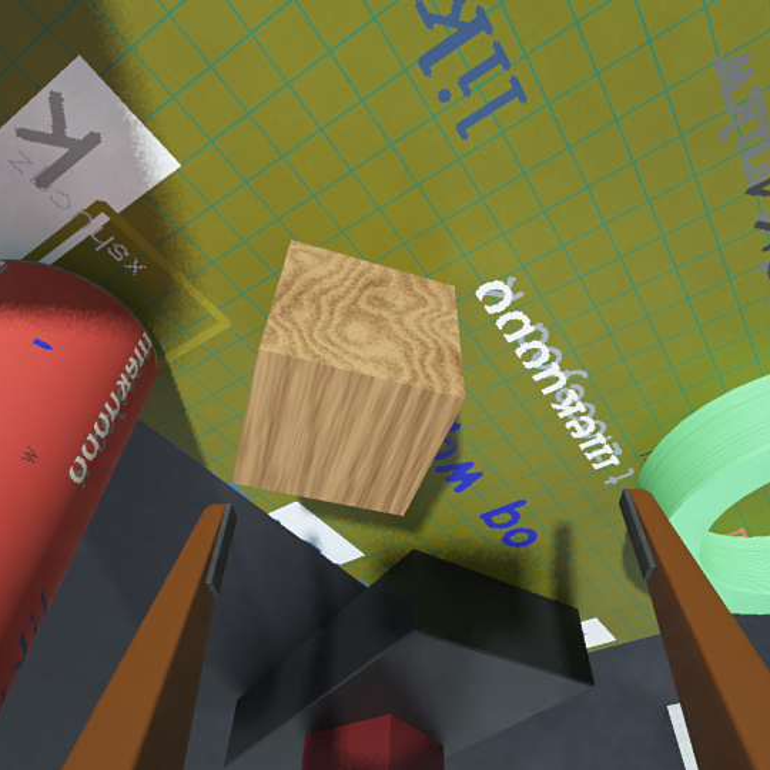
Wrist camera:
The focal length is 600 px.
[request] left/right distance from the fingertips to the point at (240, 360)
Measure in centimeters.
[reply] 5.2 centimeters to the left.
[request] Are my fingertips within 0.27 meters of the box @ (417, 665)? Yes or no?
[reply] Yes.
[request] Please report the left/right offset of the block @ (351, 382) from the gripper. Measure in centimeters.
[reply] 1.5 centimeters to the left.
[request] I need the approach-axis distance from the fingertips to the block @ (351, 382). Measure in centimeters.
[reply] 1.0 centimeters.
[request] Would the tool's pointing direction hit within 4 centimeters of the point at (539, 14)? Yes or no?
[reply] No.
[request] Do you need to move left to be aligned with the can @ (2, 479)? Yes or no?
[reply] Yes.
